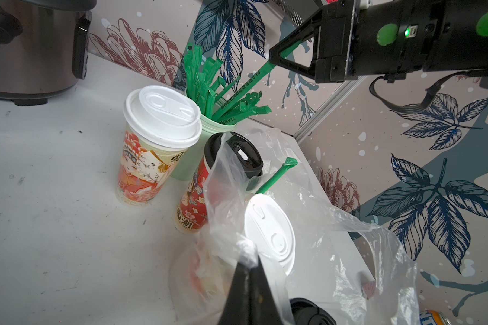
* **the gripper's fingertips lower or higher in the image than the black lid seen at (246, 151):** Lower.
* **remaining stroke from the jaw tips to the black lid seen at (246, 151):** 17.1 centimeters.
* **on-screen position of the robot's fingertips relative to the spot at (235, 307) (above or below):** Above.
